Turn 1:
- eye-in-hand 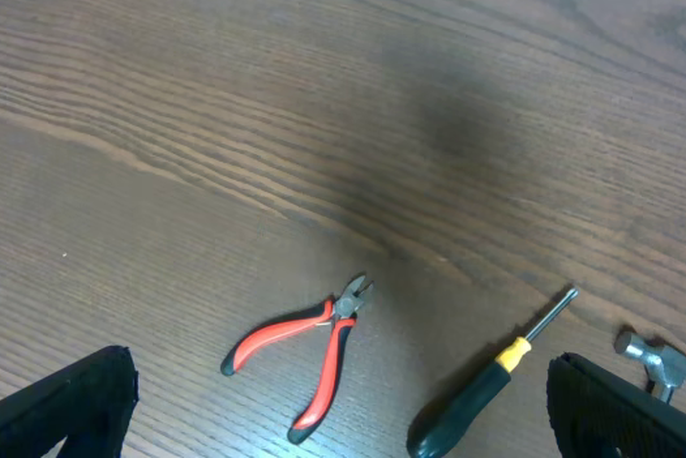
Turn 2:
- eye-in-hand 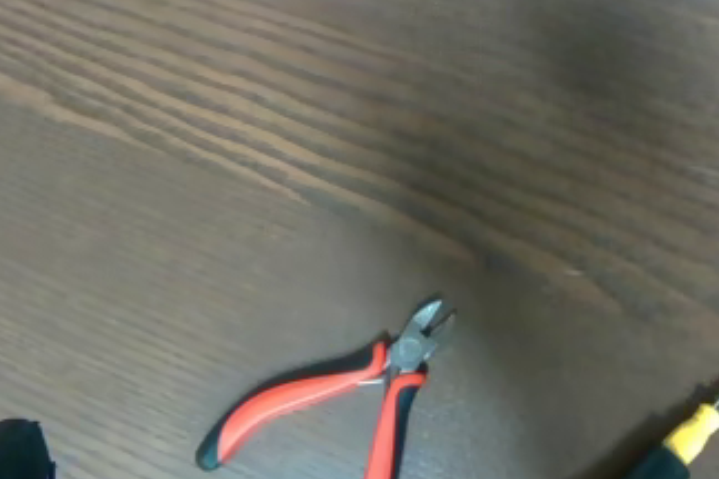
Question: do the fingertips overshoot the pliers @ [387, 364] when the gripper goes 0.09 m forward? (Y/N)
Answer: N

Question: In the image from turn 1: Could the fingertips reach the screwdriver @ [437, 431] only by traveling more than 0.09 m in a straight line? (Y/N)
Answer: Y

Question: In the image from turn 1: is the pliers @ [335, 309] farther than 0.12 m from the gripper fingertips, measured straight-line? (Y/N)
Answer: Y

